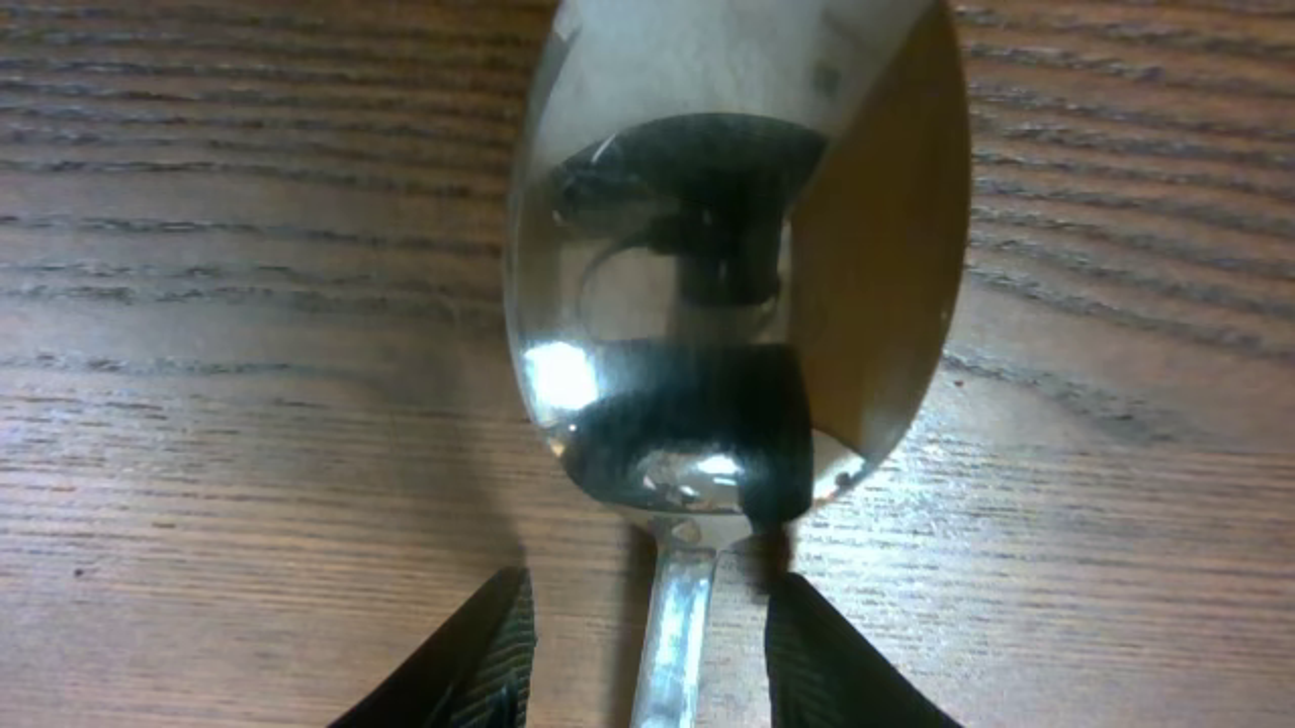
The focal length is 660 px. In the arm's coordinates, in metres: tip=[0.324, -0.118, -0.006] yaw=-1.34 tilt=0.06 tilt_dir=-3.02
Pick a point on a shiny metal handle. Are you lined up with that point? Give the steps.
Shiny metal handle: at (684, 565)
Spot straight below the gripper: (640, 585)
Error right in the picture ≈ 0.006 m
Error up in the picture ≈ 0.007 m
Picture right, in the arm's axes = (cos(yaw), sin(yaw)) = (cos(-1.34), sin(-1.34)) = (0.229, -0.973)
Picture up, in the arm's axes = (-sin(yaw), cos(yaw)) = (0.973, 0.229)
Move = error right · picture right + error up · picture up = 0.006 · (0.229, -0.973) + 0.007 · (0.973, 0.229) = (0.008, -0.004) m
Goal = tip + move = (0.324, -0.118) + (0.008, -0.004) = (0.332, -0.122) m
Length of the move = √(0.008² + (-0.004)²) = 0.009 m
Lined up (within 0.02 m)? 0.009 < 0.02, so yes
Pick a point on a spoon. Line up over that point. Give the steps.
Spoon: at (743, 172)
Spot straight below the gripper: (640, 585)
Error right in the picture ≈ 0.011 m
Error up in the picture ≈ 0.062 m
Picture right, in the arm's axes = (cos(yaw), sin(yaw)) = (cos(-1.34), sin(-1.34)) = (0.229, -0.973)
Picture up, in the arm's axes = (-sin(yaw), cos(yaw)) = (0.973, 0.229)
Move = error right · picture right + error up · picture up = 0.011 · (0.229, -0.973) + 0.062 · (0.973, 0.229) = (0.063, 0.003) m
Goal = tip + move = (0.324, -0.118) + (0.063, 0.003) = (0.387, -0.115) m
Length of the move = √(0.063² + 0.003²) = 0.063 m
Lined up before moving (within 0.02 m)? 0.063 ≥ 0.02, so no
